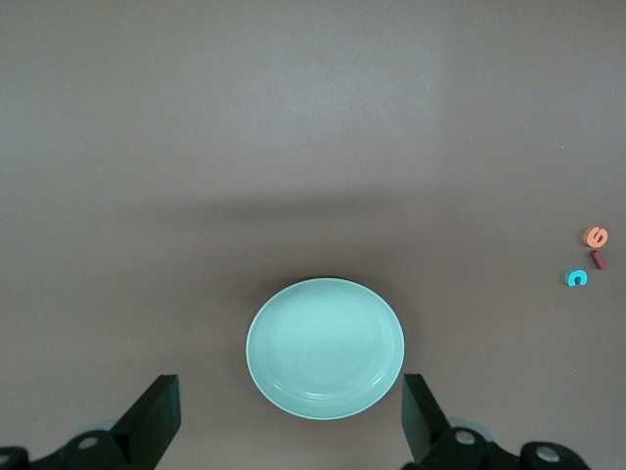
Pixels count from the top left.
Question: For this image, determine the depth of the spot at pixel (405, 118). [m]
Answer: 0.432 m

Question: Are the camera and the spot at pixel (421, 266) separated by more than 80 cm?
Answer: No

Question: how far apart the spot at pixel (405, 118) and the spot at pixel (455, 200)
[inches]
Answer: 4.5 in

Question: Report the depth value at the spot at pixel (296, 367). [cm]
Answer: 49.8 cm

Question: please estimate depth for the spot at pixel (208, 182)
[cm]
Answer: 44.5 cm

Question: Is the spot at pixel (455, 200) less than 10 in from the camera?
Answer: No

